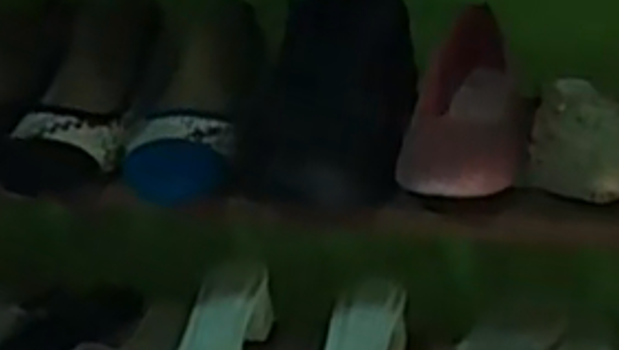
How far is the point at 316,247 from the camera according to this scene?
4.028ft

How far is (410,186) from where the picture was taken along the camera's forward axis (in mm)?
806

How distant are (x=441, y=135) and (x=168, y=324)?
1.327ft

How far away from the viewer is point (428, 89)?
0.915 m

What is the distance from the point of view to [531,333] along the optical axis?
3.381 ft

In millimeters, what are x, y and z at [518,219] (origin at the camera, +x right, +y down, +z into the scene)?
(132, 28, 804)

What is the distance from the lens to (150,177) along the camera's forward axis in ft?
2.828

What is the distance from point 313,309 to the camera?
1167 mm

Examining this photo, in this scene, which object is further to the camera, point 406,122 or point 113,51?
point 113,51

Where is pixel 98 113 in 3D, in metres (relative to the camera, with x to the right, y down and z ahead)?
(-0.147, -0.043, 0.899)

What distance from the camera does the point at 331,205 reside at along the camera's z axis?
817 mm

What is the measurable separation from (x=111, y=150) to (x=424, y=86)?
22.6cm

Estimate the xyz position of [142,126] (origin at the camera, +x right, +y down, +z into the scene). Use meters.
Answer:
(-0.113, -0.033, 0.873)

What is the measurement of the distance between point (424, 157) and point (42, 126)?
10.20 inches

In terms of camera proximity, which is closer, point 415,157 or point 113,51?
point 415,157

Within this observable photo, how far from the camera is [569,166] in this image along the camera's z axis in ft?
2.527

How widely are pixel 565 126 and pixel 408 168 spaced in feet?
0.335

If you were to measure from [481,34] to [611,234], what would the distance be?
0.218 meters

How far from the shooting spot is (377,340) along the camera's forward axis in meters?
1.019
